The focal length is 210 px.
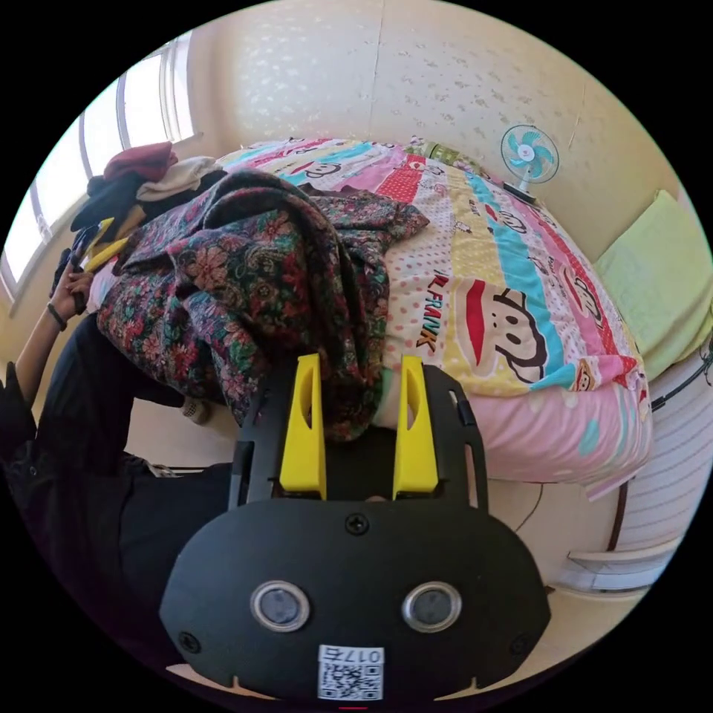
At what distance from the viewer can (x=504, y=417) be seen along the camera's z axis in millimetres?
213

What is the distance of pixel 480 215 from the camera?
1.619 feet

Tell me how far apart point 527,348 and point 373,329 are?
25.3cm

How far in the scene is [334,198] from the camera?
361mm

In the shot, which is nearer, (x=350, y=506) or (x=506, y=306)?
(x=350, y=506)

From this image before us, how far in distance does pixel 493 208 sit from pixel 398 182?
38.5 cm

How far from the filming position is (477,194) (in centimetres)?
62.5

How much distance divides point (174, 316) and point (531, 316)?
57.3 cm

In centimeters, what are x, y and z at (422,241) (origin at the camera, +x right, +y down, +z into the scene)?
(12.9, -24.2, 35.5)

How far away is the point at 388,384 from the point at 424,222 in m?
0.36

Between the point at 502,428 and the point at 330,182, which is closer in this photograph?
the point at 502,428

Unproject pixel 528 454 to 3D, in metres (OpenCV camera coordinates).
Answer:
(0.235, 0.122, 0.212)

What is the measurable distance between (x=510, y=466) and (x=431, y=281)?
28.8cm

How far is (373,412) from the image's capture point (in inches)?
8.52

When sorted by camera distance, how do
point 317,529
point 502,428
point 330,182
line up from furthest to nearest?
point 330,182
point 502,428
point 317,529

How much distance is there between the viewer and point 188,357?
0.22 meters

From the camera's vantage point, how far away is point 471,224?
1.454 feet

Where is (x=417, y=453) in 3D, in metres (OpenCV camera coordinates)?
(0.021, 0.031, 0.068)

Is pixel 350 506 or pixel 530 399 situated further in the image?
pixel 530 399

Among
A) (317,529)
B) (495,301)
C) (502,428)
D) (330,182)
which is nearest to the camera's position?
(317,529)

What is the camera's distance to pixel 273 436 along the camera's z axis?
0.07 m

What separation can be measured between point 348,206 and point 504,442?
0.49 m

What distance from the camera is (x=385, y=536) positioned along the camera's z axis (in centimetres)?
4.1
